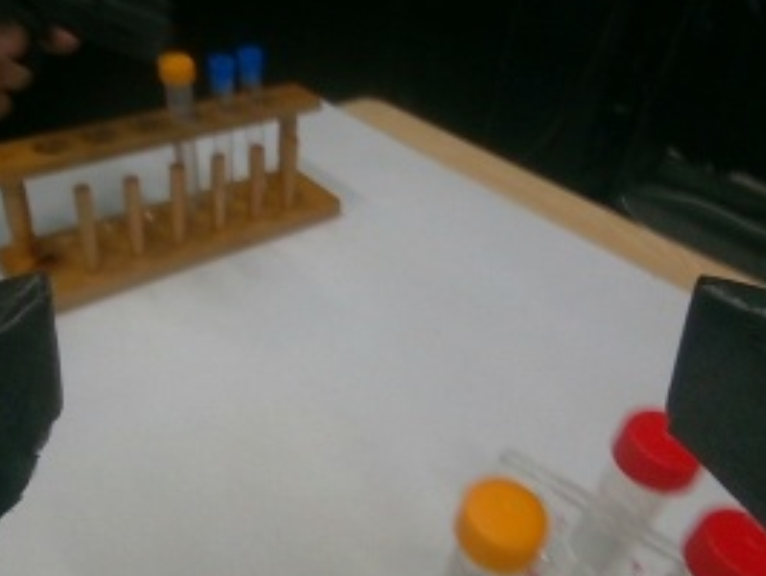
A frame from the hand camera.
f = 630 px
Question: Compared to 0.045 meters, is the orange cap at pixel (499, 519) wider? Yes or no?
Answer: no

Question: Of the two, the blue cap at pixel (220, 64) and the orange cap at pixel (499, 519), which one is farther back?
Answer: the blue cap

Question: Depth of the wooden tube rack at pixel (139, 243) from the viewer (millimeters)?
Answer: 399 millimeters

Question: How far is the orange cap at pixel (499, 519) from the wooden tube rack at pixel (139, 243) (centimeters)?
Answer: 30.0 centimeters

